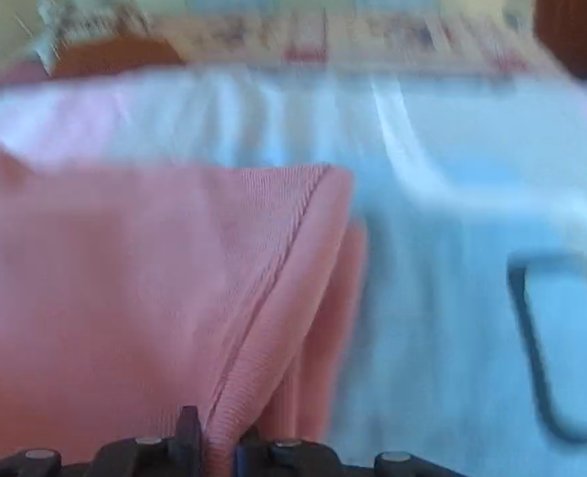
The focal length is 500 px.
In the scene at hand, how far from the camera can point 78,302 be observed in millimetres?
200

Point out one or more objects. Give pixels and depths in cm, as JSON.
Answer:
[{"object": "sweater", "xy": [96, 302], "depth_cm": 20.0}]

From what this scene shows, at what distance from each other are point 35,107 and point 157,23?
4.981 ft

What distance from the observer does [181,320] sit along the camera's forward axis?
0.615ft

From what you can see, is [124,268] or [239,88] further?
[239,88]

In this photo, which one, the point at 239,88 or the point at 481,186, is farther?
the point at 239,88

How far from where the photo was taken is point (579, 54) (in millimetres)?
2571

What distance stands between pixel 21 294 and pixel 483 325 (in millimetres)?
215

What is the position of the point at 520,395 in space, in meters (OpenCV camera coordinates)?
(0.100, 0.063, 0.192)

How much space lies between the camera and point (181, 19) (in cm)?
178.1

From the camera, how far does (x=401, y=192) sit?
302mm

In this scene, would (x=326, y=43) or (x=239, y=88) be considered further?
(x=326, y=43)

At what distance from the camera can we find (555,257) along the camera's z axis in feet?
0.834

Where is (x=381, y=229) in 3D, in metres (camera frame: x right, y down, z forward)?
(0.049, -0.006, 0.276)

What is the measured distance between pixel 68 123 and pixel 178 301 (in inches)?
11.82

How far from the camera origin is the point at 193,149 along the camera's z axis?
35.2 centimetres

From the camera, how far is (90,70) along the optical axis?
1.195m

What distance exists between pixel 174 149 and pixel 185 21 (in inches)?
64.16
